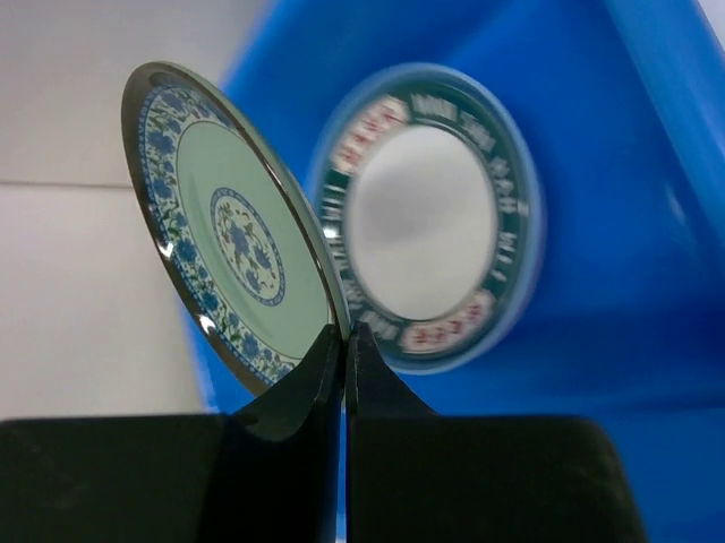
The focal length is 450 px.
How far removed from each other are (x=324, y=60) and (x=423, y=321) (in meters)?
0.176

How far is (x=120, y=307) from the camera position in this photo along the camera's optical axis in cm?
70.6

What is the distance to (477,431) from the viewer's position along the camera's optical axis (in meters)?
0.032

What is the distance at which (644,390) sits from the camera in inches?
9.20

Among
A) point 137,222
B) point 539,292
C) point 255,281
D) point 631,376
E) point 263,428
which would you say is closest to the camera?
point 263,428

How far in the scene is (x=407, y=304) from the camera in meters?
0.297

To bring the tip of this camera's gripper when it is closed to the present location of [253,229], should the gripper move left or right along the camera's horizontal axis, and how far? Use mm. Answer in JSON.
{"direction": "left", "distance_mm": 38}

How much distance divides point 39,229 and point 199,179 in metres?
0.613

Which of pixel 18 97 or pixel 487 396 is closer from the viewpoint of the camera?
pixel 487 396

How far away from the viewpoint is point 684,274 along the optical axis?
215 millimetres

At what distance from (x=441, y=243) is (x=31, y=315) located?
630 millimetres

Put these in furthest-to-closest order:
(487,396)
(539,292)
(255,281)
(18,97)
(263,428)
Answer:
(18,97), (487,396), (539,292), (255,281), (263,428)

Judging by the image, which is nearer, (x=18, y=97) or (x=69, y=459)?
(x=69, y=459)

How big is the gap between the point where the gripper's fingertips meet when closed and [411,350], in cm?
14.7

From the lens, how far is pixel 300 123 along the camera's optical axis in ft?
1.113

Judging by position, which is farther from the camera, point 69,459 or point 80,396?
point 80,396

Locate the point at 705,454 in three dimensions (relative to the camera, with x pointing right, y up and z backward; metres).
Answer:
(0.166, -0.088, -0.216)

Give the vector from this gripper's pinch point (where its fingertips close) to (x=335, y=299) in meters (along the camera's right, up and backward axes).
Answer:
(-0.003, 0.012, 0.016)

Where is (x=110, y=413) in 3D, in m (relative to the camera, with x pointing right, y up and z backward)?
(-0.388, -0.212, -0.677)

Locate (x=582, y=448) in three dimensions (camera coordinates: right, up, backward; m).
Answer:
(0.015, -0.012, -0.032)

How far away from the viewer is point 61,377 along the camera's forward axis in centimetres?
64.1

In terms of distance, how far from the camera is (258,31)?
0.802 ft

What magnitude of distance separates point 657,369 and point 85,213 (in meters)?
0.756

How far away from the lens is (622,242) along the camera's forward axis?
236 millimetres

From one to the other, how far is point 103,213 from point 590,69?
2.333ft

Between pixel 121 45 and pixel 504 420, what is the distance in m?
0.419

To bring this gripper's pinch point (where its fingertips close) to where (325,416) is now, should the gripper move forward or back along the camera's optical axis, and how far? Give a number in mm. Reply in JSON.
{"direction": "back", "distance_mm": 72}
